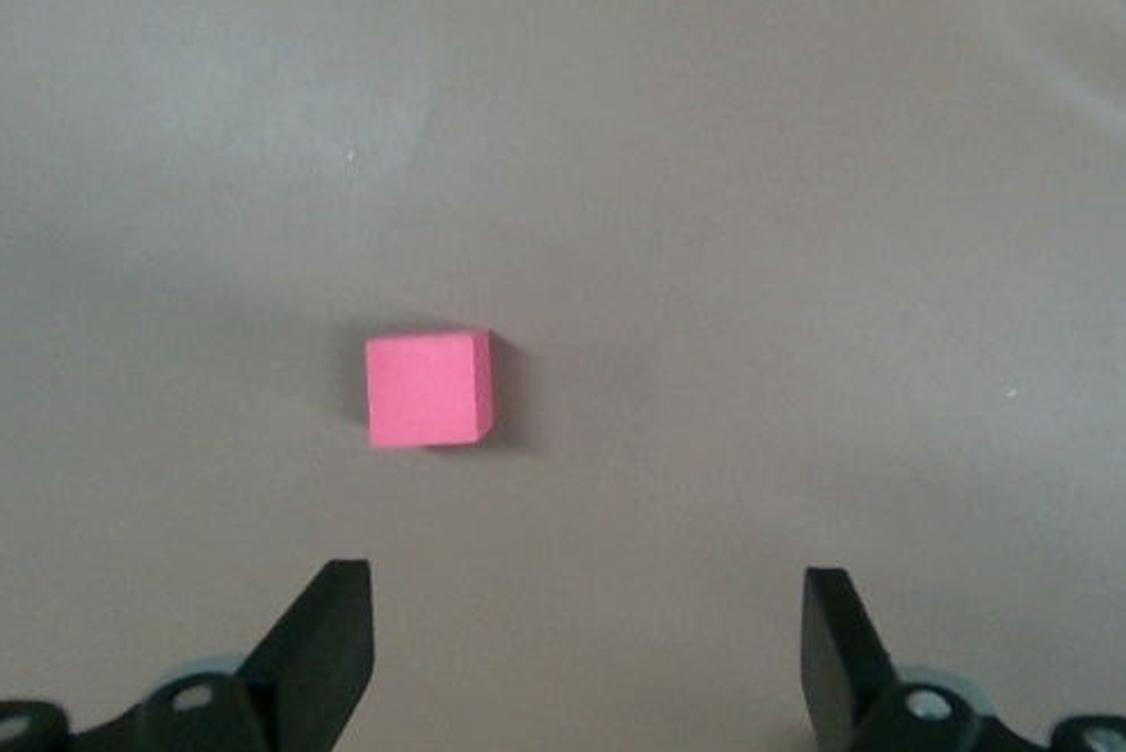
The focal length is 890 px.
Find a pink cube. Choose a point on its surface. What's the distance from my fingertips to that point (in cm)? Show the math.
Where the fingertips would meet: at (586, 628), depth ~ 16.4 cm
Pink cube: at (430, 385), depth ~ 48.3 cm
Forward = object depth - fingertip depth = 48.3 - 16.4 = 31.9 cm
Right of the fingertips ~ -10.5 cm
Down from the fingertips ~ -1.2 cm
Straight-line distance = sqrt(forward**2 + right**2 + down**2) = sqrt(31.9**2 + (-10.5)**2 + (-1.2)**2) = 33.6 cm
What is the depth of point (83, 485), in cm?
54.1
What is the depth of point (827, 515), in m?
0.547
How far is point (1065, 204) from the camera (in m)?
0.547
